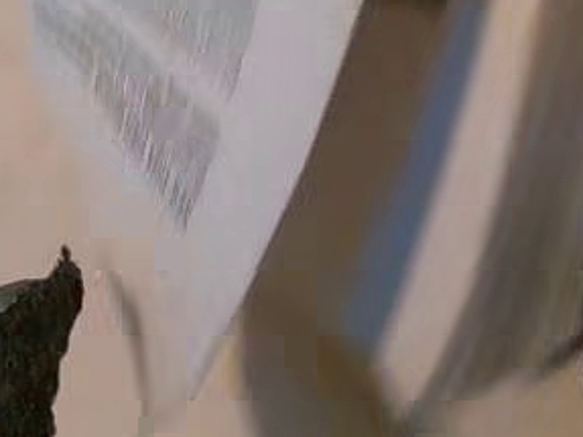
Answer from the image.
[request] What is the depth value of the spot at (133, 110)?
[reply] The spot at (133, 110) sits about 132 millimetres away.
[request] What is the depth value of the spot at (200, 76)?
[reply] The spot at (200, 76) sits about 109 millimetres away.
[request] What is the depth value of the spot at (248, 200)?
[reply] The spot at (248, 200) sits about 94 millimetres away.
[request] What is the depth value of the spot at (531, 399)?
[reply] The spot at (531, 399) sits about 107 millimetres away.
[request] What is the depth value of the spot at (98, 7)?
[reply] The spot at (98, 7) sits about 152 millimetres away.
